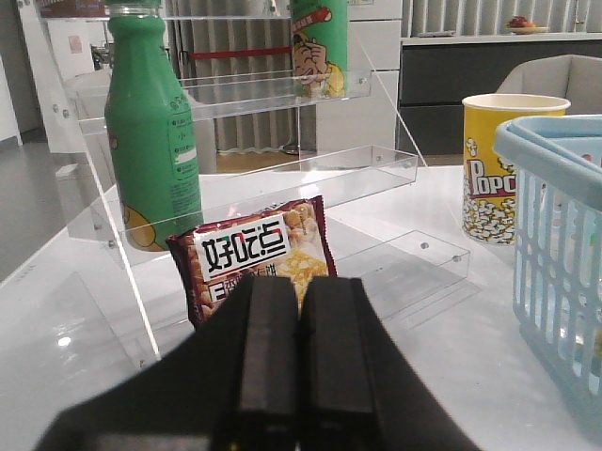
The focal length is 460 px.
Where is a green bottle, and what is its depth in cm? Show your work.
Location: (151, 141)
Edges: (106, 128), (192, 119)
Span in pixels = √((192 - 106)² + (128 - 119)²) = 86 px
Real span ≈ 6.4 cm
Depth = focal length · real span / span in pixels = 460 · 6.4 / 86 = 34.2 cm
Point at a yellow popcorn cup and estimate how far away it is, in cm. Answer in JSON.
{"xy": [494, 164], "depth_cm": 56.1}
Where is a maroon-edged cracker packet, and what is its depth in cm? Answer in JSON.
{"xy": [255, 255], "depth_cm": 37.1}
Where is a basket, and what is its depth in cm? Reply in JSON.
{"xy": [555, 226], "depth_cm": 33.8}
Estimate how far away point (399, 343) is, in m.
0.420
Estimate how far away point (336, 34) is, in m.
0.513
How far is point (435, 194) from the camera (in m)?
0.792
